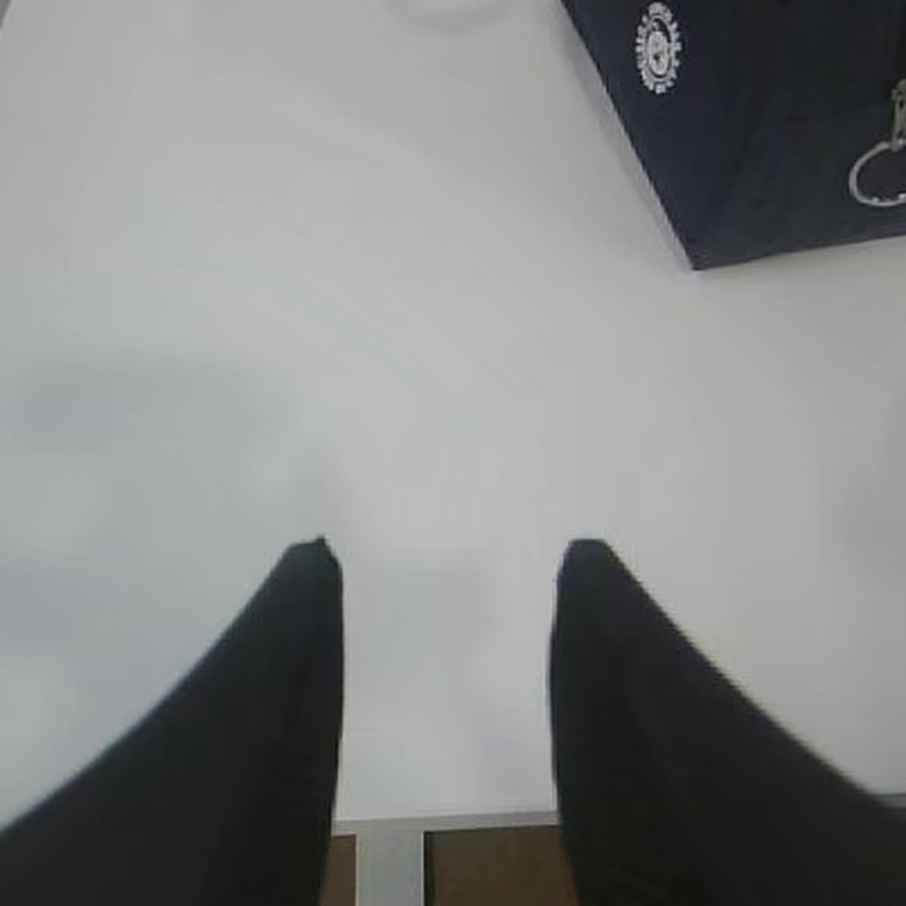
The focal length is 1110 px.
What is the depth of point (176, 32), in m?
0.592
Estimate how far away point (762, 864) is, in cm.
6.4
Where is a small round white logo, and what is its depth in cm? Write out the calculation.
Position in the image: (661, 50)
Endpoints: (658, 3), (658, 93)
Apparent span = 93 - 3 = 90 px
Real span: about 3.4 cm
Depth = focal length * real span / apparent span = 1110 * 3.4 / 90 = 41.9 cm
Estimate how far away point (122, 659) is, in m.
0.375
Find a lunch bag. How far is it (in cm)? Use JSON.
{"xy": [785, 93], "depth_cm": 36.6}
